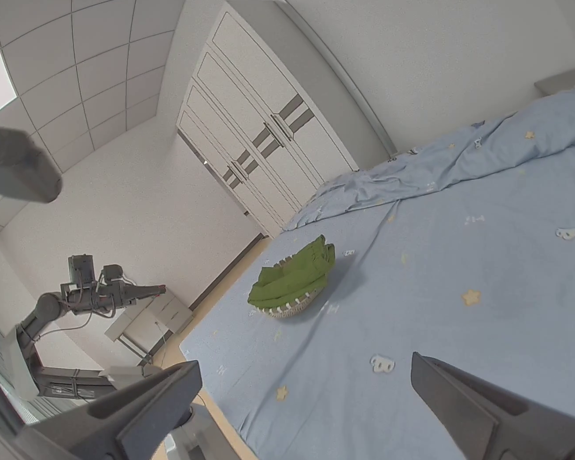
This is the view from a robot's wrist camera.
Which is closer to where the photo was taken from, the surface at (412,430) or the surface at (392,340)? Use a full sentence. Comparing the surface at (412,430) with the surface at (392,340), the nearer to the camera is the surface at (412,430).
Need the farther of the surface at (165,309) and the surface at (266,312) from the camera. Use a full sentence. Of the surface at (165,309) and the surface at (266,312), the one sitting further away is the surface at (165,309).
Which is nearer to the camera, would you say: the surface at (218,82) or the surface at (448,70)? Use a full sentence. The nearer to the camera, of the surface at (218,82) and the surface at (448,70), is the surface at (448,70).
Estimate the distance from the camera to the surface at (343,109). Use a full sentence. The estimated depth of the surface at (343,109) from the camera is 154.9cm.
need distance the surface at (218,82) to the surface at (392,340)
Use a full sentence. distance from the surface at (218,82) to the surface at (392,340) is roughly 209.9cm
